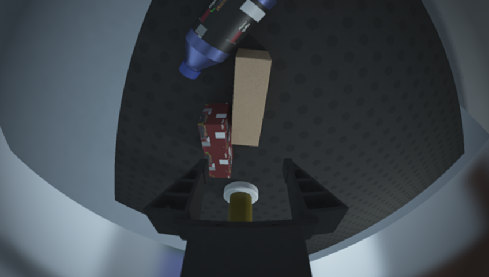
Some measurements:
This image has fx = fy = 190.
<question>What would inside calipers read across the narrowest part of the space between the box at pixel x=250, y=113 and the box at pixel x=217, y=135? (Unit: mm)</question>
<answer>5</answer>
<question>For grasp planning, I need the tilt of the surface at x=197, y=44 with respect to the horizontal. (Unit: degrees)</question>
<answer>16</answer>
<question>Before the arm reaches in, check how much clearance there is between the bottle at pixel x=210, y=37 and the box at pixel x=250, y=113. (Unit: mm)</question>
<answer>6</answer>
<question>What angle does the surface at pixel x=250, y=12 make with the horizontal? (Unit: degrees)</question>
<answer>32</answer>
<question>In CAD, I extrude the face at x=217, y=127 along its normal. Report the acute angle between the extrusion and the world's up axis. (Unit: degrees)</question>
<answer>3</answer>
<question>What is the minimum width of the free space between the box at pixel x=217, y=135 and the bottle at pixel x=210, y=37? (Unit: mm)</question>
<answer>60</answer>
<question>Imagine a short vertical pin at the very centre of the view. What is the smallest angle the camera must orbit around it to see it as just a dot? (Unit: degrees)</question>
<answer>39</answer>
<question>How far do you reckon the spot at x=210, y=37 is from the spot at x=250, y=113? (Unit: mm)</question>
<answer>121</answer>
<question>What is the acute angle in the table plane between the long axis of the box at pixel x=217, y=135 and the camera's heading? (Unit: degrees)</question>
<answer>3</answer>
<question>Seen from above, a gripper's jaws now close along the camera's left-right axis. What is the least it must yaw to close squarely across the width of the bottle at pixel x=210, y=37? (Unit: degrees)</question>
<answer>37</answer>
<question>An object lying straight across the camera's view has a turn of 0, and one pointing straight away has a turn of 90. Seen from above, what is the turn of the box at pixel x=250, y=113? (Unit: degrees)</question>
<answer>85</answer>
